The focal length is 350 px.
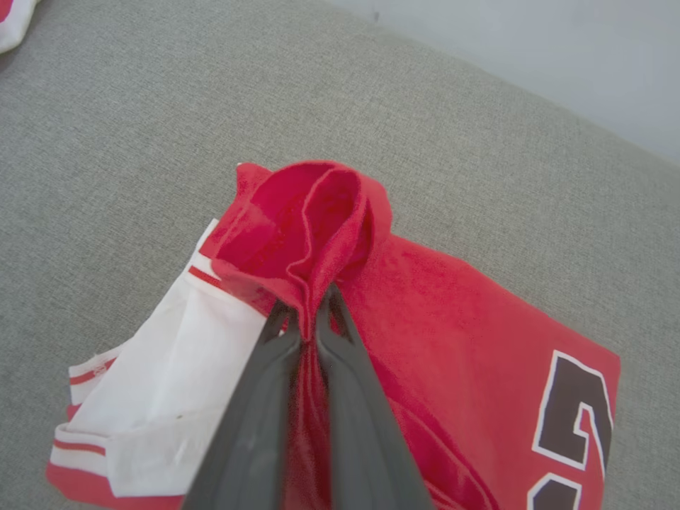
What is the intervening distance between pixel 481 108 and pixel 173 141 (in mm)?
219

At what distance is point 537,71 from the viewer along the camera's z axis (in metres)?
0.41

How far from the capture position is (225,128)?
210 mm

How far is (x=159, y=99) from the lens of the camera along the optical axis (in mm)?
211

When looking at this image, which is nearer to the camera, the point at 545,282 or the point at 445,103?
the point at 545,282

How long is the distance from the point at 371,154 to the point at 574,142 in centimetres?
16.8

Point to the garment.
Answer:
[307, 311]

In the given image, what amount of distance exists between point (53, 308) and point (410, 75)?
10.88 inches

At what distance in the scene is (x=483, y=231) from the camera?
215 millimetres

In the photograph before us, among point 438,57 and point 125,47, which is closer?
point 125,47

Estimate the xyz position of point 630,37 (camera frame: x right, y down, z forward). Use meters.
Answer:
(0.288, -0.216, 0.343)

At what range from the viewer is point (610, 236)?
0.768 feet

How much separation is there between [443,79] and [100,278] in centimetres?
27.2

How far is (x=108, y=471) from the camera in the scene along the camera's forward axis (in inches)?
5.07

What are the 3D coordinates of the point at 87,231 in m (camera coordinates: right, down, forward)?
(-0.134, -0.012, 0.175)

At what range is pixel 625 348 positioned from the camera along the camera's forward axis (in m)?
0.20

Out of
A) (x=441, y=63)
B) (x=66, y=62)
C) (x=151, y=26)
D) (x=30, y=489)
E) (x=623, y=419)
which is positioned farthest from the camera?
(x=441, y=63)

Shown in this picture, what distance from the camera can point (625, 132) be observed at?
1.387 ft
